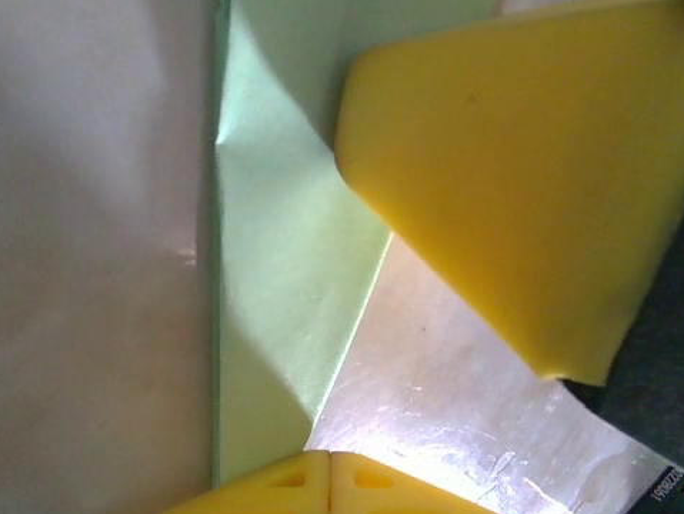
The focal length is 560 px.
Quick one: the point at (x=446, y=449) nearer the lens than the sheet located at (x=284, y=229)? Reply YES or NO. NO
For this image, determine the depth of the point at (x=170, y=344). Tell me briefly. About 2.6 inches.
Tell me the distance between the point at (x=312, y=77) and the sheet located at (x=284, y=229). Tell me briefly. ~0.7 inches
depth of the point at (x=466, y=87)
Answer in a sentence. The camera is 2.1 inches from the point at (x=466, y=87).
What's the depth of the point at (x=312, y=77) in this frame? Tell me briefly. Somewhere near 2.6 inches.
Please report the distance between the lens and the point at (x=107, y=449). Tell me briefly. About 2.6 inches.
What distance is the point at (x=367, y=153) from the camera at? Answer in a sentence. It's roughly 2.5 inches from the lens.
